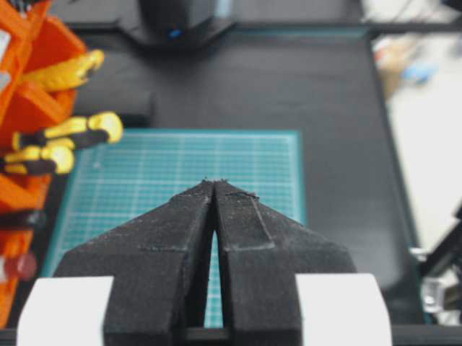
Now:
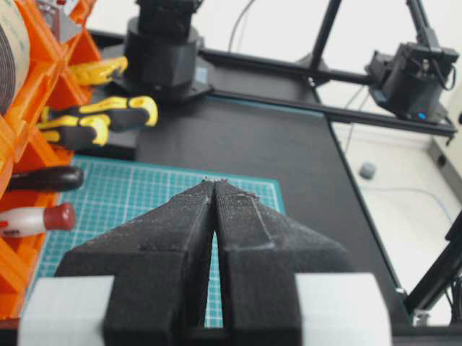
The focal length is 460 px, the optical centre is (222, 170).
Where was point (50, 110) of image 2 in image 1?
[19, 135]
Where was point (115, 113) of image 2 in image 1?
[75, 135]
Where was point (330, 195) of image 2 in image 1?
[359, 142]
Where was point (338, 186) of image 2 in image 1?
[370, 129]
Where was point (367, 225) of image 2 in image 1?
[396, 176]
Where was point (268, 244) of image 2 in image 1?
on the gripper
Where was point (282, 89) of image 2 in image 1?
[319, 6]
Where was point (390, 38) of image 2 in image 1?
out of view
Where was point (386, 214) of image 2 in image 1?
out of view
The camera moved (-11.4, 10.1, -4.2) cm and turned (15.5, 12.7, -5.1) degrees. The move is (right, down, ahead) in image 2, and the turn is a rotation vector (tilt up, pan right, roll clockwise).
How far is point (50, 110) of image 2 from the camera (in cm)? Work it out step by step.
In image 1: (19, 135)
Lens distortion: small
Without the rotation = (19, 135) rotated by (-15.5, -12.7, 5.1) degrees = (-123, 239)
Disparity in x = -123 - 50 = -173 px
Pixels from centre = -123 - 222 = -345 px
Depth = (focal length * move right - pixels from centre * move ahead) / disparity = (460 * (-11.4) - (-345) * (-4.2)) / (-173) = (-5244 - 1449) / (-173) = -6693 / (-173) = 38.7 cm
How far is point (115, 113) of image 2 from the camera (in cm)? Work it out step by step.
In image 1: (75, 135)
Lens distortion: small
Without the rotation = (75, 135) rotated by (-15.5, -12.7, 5.1) degrees = (-53, 244)
Disparity in x = -53 - 115 = -168 px
Pixels from centre = -53 - 222 = -275 px
Depth = (focal length * move right - pixels from centre * move ahead) / disparity = (460 * (-11.4) - (-275) * (-4.2)) / (-168) = (-5244 - 1155) / (-168) = -6399 / (-168) = 38.1 cm
